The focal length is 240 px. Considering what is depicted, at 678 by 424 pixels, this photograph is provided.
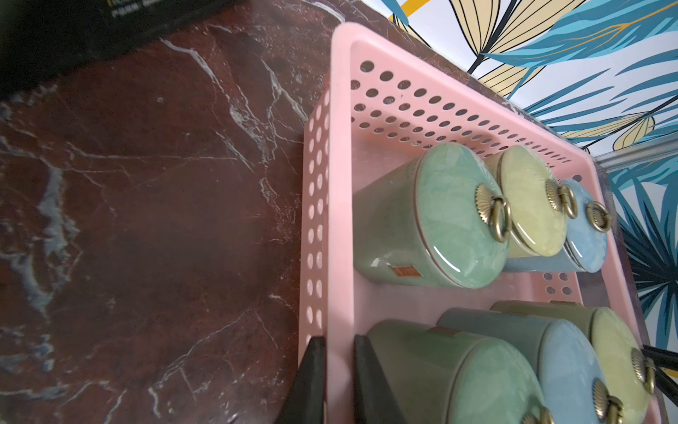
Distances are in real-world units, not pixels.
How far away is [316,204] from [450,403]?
109mm

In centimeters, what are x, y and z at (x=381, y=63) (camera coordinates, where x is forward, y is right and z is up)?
(14.3, 2.6, 8.3)

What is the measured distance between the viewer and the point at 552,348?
14.7 cm

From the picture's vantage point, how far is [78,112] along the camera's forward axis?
13.1 cm

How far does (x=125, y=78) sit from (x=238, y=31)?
87 mm

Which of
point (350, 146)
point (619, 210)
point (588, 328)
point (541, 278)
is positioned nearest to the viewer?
point (350, 146)

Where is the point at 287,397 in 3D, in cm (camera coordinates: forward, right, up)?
(6.5, -1.4, -4.8)

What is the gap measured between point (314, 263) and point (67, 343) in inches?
4.73

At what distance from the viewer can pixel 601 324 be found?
0.189 metres

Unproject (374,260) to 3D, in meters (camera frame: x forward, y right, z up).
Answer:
(0.159, 0.024, -0.031)

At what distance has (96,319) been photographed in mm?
118

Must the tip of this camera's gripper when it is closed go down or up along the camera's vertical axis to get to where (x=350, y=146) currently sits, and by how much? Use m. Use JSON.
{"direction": "up", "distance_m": 0.078}

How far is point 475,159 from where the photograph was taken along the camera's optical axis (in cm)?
13.9

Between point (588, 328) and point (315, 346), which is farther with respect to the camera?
point (588, 328)

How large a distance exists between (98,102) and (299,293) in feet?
0.526

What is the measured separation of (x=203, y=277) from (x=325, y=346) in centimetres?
9.5

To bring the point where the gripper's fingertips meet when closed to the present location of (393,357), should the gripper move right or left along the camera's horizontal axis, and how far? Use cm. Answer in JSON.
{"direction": "right", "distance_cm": 3.4}

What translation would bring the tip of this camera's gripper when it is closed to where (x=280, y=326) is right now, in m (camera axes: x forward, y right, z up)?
(0.062, -0.038, -0.021)

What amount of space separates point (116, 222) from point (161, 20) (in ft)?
0.379

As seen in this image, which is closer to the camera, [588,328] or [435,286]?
[435,286]

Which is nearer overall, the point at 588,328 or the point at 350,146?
the point at 350,146

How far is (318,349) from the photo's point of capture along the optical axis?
82mm

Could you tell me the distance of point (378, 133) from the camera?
207 millimetres

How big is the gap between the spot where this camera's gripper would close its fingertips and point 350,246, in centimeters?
3.7

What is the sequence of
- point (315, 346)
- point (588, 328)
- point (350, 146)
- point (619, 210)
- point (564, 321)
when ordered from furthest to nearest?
point (619, 210) > point (588, 328) > point (564, 321) > point (350, 146) > point (315, 346)

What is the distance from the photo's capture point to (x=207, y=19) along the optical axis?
176 millimetres

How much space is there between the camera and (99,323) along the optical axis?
4.65 inches
